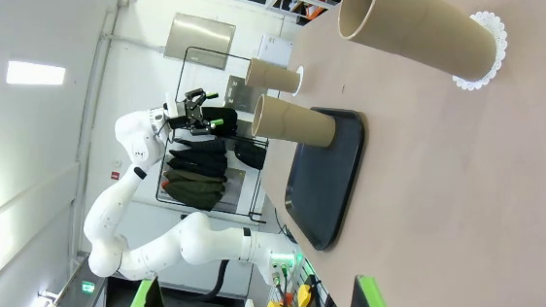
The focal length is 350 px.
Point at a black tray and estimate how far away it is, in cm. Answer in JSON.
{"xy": [329, 186], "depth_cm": 66.7}
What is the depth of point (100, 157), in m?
4.263
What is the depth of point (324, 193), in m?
0.687
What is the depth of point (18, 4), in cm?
192.5
